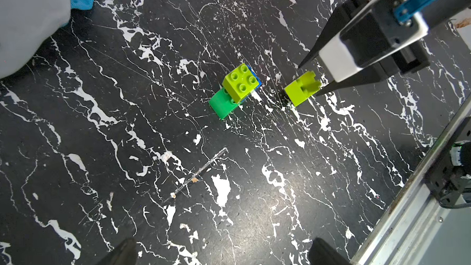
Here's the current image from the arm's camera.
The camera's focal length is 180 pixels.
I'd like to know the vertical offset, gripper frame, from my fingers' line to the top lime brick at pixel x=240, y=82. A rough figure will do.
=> Up: 0.06 m.
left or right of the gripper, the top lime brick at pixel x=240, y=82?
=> Right.
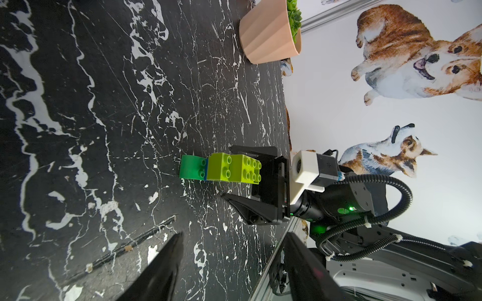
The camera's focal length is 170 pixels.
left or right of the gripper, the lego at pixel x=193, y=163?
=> Left.
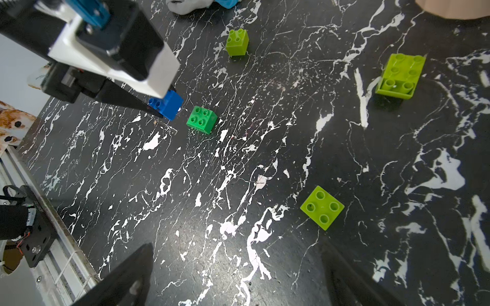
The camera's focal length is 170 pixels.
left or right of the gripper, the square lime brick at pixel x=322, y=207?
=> Right.
